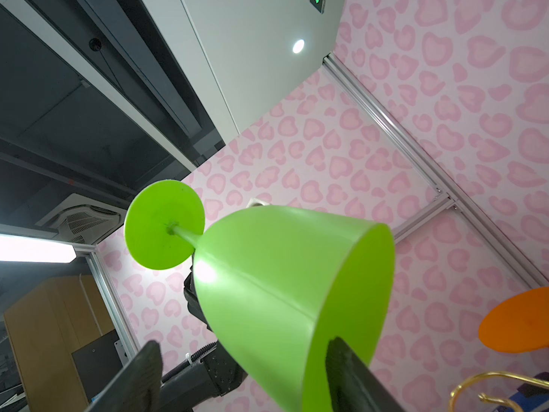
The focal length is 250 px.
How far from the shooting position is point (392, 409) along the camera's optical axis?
0.066 m

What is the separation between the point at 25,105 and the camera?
1.957m

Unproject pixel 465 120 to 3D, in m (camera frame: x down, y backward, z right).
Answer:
(-0.180, -0.640, 0.426)

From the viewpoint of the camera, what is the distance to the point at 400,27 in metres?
0.636

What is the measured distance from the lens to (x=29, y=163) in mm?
1749

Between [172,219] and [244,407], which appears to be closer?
[172,219]

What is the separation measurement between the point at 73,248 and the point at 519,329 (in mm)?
946

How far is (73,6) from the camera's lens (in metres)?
1.702

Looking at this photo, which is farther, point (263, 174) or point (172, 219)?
point (263, 174)

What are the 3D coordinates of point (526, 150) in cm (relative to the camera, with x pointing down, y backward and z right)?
(-10.1, -56.7, 48.6)

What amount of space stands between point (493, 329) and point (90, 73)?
195.2 cm

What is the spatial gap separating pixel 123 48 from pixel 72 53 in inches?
29.83

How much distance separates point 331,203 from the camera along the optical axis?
820 mm

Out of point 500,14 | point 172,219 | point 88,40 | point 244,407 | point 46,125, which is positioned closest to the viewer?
point 172,219

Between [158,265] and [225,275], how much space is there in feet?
0.388

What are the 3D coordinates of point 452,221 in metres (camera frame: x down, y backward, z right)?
(0.042, -0.783, 0.491)

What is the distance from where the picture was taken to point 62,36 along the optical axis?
1.192 meters

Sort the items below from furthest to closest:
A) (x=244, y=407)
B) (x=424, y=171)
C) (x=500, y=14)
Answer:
1. (x=424, y=171)
2. (x=244, y=407)
3. (x=500, y=14)

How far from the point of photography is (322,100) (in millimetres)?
886

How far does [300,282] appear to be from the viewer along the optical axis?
94 millimetres

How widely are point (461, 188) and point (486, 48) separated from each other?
0.352 metres

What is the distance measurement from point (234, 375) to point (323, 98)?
2.650 ft

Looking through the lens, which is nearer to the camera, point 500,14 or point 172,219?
point 172,219
